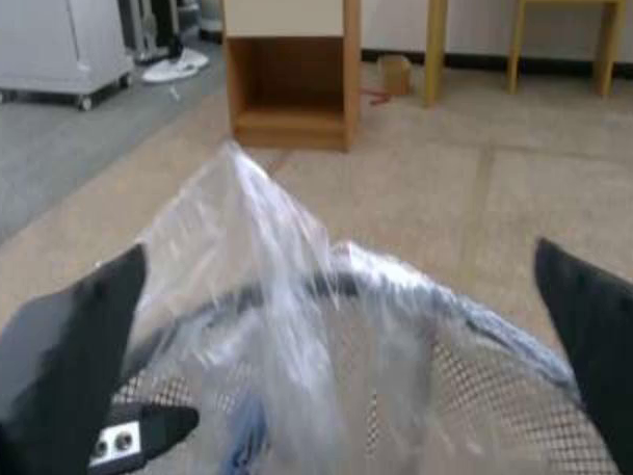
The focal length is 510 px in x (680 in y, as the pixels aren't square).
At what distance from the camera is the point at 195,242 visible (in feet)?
0.723

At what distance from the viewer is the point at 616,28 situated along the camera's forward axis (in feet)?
5.999

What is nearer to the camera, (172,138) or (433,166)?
(433,166)

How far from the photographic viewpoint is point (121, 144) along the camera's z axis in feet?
5.797

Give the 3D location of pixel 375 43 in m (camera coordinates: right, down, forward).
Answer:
(0.265, -0.659, 2.334)

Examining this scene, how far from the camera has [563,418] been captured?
0.178 m

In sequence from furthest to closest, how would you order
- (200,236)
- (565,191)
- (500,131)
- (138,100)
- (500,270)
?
(138,100) > (500,131) > (565,191) > (500,270) > (200,236)

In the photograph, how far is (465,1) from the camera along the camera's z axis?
84.55 inches

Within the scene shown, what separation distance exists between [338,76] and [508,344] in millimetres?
1618

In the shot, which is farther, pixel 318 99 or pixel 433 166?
pixel 318 99

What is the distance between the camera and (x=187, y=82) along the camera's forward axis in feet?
7.565

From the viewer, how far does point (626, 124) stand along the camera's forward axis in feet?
5.547

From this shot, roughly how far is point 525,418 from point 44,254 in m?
1.299

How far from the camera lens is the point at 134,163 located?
1.635 m

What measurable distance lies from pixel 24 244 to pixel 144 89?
107.2cm

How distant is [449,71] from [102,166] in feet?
4.699

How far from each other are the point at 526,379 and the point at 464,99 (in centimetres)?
188.0

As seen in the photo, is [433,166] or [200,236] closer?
[200,236]

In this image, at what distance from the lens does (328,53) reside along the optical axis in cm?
172.9

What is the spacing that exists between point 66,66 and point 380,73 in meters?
1.243

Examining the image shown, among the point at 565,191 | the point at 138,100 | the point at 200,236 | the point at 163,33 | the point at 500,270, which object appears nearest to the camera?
the point at 200,236

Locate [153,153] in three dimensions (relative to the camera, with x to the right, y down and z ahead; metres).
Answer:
(-0.553, -0.212, 1.703)

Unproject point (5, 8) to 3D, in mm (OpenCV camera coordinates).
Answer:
(-1230, -677, 1987)
